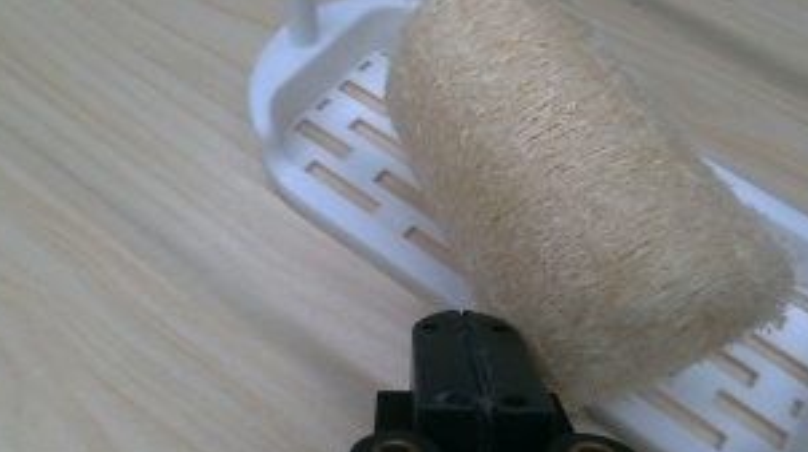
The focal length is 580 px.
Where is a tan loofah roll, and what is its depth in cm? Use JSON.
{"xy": [616, 252], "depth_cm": 9.6}
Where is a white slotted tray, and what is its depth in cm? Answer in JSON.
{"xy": [769, 423], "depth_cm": 13.0}
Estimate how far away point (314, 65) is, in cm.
14.8
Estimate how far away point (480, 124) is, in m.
0.11
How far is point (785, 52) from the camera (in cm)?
18.1
